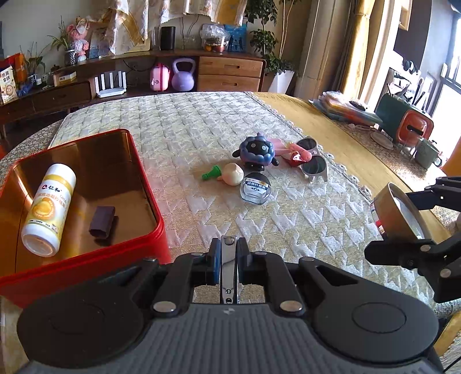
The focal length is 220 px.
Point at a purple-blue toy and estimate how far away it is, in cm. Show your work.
Pixel: (255, 151)
Opposite edges: (243, 141), (268, 165)
Size in pixels = √((268 − 243)² + (165 − 141)²) = 35 px
Real size ≈ 4.7 cm
Depth = focal length × real size / size in pixels = 220 × 4.7 / 35 = 29.5 cm
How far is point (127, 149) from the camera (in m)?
0.263
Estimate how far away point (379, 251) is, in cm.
11.4
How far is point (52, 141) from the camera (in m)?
0.321
